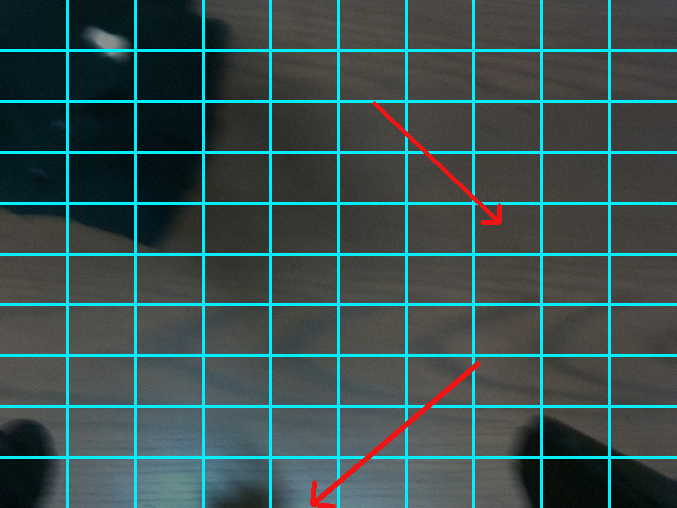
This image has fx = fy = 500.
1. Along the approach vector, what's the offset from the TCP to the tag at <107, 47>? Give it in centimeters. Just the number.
34.3
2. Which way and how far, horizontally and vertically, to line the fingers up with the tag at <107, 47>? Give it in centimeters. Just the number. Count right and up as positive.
[-13.6, +5.7]
